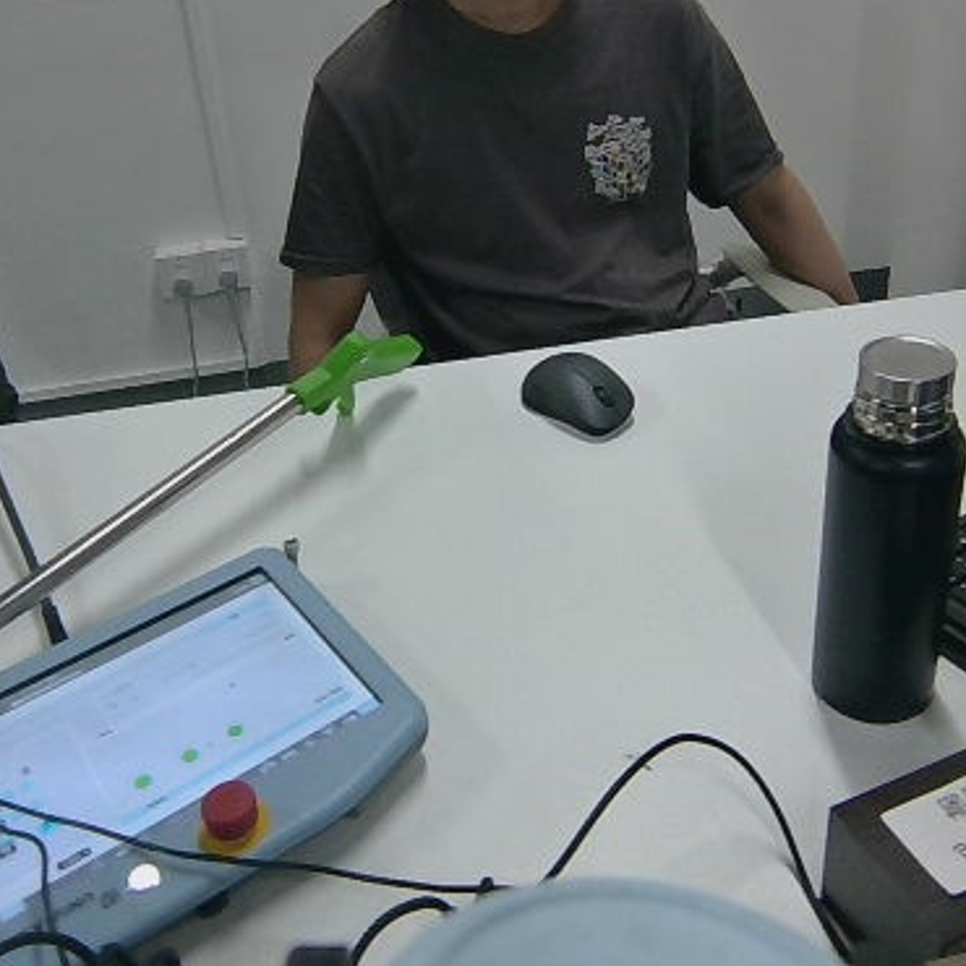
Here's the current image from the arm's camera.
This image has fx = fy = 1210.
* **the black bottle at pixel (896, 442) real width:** 7 centimeters.
